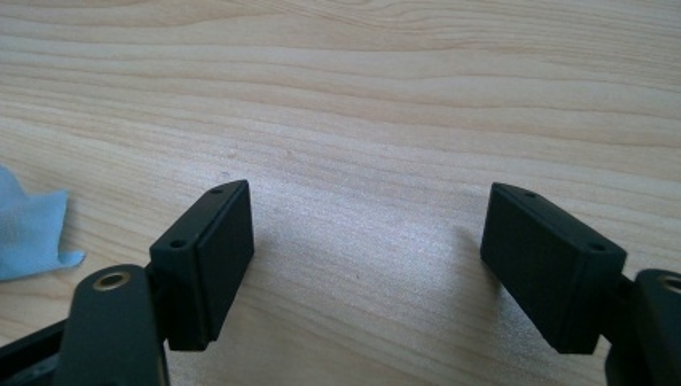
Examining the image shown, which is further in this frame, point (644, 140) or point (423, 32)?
point (423, 32)

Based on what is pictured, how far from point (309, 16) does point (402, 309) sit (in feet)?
0.421

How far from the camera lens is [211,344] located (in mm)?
90

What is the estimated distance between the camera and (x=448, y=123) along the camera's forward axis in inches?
4.97

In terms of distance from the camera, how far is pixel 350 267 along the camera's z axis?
0.100m

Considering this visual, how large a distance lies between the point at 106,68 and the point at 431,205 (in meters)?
0.136

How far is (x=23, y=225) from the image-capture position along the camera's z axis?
10.0 cm

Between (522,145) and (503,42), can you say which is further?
(503,42)

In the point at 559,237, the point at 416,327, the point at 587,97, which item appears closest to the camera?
the point at 559,237

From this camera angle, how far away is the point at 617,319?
0.060 m

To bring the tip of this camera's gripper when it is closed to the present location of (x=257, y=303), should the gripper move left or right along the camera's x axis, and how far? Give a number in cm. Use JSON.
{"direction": "left", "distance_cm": 3.1}

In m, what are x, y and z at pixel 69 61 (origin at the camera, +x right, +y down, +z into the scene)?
(-0.109, -0.053, 0.140)

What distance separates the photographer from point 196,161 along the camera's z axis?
4.63 inches

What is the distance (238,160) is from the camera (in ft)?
0.387

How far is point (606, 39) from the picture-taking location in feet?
0.488

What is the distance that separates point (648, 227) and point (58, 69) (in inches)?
8.58

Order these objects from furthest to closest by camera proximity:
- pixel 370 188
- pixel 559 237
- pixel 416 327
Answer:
1. pixel 370 188
2. pixel 416 327
3. pixel 559 237

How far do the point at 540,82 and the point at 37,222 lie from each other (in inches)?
7.03

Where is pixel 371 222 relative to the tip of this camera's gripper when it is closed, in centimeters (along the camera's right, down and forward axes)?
(0.1, 0.3, -0.5)

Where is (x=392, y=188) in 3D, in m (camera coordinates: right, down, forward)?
(0.017, -0.001, 0.113)

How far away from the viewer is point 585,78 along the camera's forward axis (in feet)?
0.452

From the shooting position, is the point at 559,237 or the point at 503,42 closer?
the point at 559,237

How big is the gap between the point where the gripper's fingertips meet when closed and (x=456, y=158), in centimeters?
3.7

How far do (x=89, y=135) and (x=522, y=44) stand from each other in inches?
6.82

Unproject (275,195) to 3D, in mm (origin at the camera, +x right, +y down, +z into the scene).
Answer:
(-21, 1, 112)

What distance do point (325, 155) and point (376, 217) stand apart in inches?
1.12

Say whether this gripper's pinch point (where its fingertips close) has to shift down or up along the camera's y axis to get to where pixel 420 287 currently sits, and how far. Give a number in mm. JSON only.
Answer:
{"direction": "down", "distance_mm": 20}
